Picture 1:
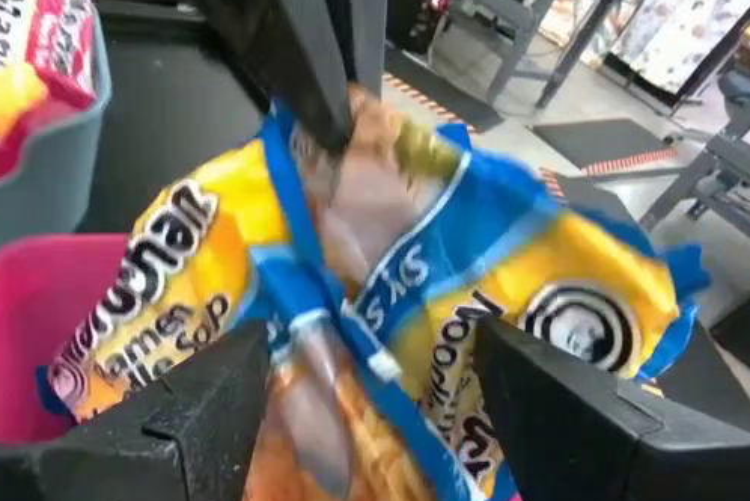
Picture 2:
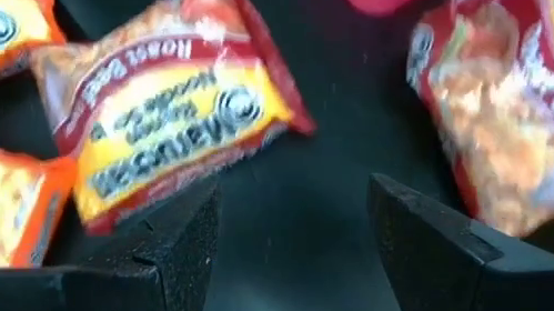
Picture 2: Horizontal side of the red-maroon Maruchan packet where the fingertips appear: left
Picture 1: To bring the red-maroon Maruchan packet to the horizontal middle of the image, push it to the right.
